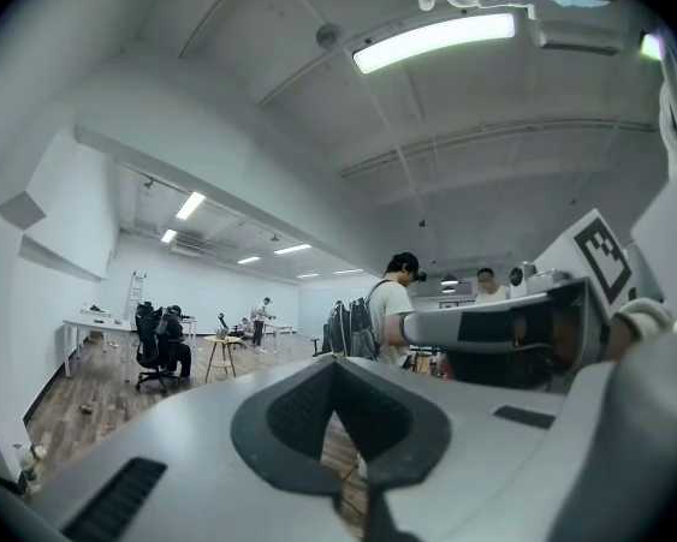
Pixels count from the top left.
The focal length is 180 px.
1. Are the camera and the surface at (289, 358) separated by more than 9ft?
yes
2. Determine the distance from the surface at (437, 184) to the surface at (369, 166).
4.6ft
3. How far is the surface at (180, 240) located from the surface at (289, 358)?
16.3ft
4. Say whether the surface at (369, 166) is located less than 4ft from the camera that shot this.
no
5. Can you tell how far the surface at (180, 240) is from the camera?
15.3ft
